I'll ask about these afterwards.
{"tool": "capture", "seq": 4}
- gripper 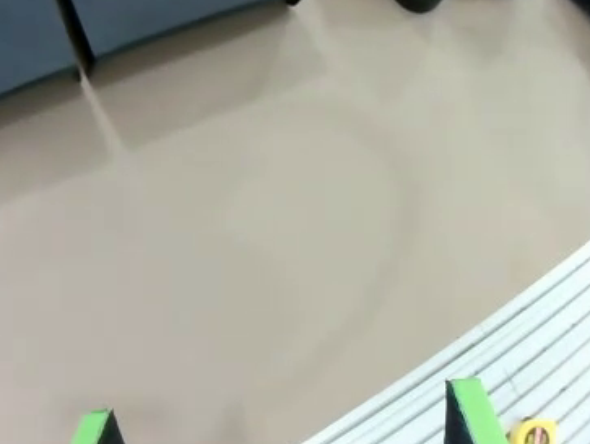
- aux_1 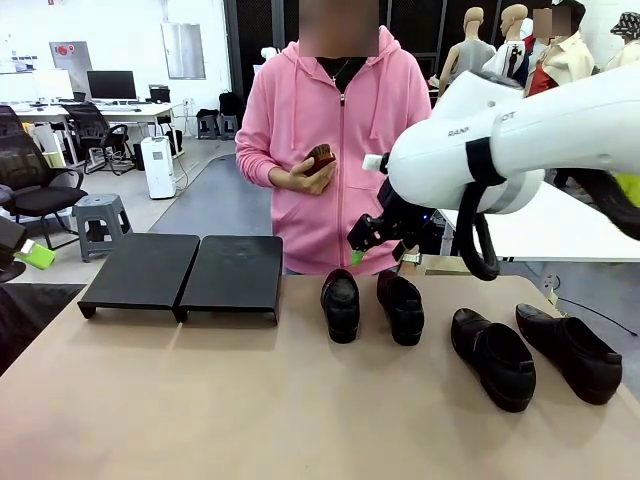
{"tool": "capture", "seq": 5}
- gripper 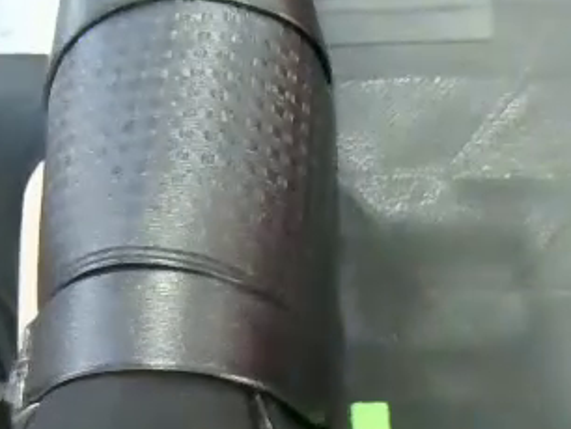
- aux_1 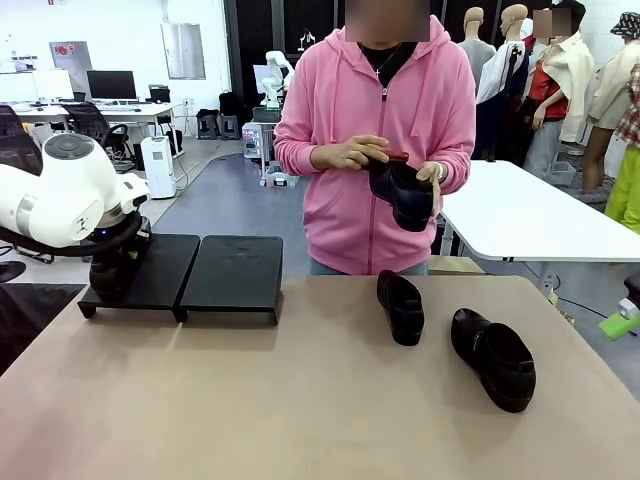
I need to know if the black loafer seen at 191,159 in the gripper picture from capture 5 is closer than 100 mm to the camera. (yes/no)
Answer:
no
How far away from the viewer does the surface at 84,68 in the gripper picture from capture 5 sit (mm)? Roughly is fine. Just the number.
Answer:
160
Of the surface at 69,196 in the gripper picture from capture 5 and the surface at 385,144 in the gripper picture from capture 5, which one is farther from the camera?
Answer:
surface at 385,144 in the gripper picture from capture 5
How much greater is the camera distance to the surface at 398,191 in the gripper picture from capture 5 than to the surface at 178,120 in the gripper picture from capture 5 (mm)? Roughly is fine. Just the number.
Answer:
60
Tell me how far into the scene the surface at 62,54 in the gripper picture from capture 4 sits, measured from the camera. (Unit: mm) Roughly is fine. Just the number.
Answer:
447
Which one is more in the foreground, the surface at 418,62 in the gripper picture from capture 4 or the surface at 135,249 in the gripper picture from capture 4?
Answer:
surface at 135,249 in the gripper picture from capture 4
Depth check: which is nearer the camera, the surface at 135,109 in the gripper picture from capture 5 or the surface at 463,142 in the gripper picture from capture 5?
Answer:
surface at 135,109 in the gripper picture from capture 5
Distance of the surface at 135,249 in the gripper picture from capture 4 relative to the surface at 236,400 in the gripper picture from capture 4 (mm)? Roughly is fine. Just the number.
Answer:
151
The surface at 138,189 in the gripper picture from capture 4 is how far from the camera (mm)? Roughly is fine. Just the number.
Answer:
498
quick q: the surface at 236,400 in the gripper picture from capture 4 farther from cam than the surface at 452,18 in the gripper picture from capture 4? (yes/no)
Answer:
no
